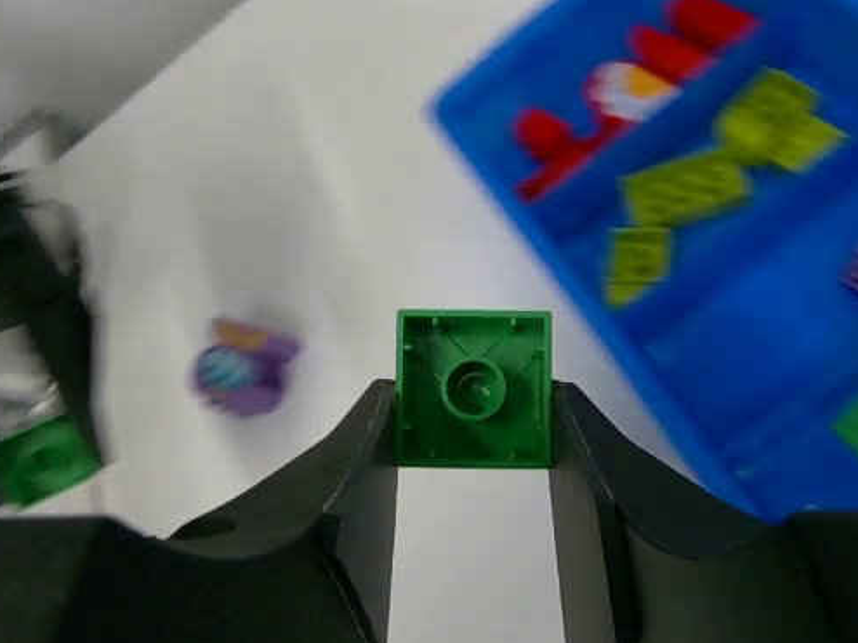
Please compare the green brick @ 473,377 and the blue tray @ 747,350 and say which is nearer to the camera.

the green brick

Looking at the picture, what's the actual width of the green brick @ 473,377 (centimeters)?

approx. 3.1 cm

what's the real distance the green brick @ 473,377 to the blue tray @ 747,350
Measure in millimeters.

approx. 252 mm

